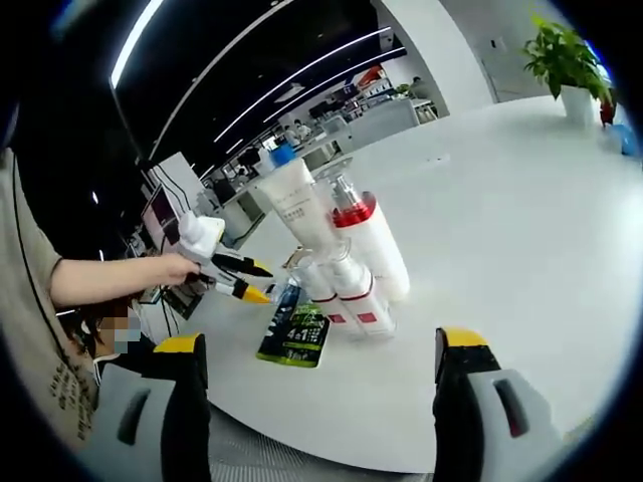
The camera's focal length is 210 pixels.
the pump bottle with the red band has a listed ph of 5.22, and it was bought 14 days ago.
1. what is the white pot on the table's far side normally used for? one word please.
planting
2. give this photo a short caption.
grippers near toiletries in an office
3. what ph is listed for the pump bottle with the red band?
its listed ph is 5.22.
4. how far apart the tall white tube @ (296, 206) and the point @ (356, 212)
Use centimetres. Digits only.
6.0
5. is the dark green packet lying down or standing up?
it's lying flat on the table.
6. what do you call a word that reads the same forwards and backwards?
it's called a palindrome.
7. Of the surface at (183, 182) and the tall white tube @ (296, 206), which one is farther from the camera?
surface at (183, 182)
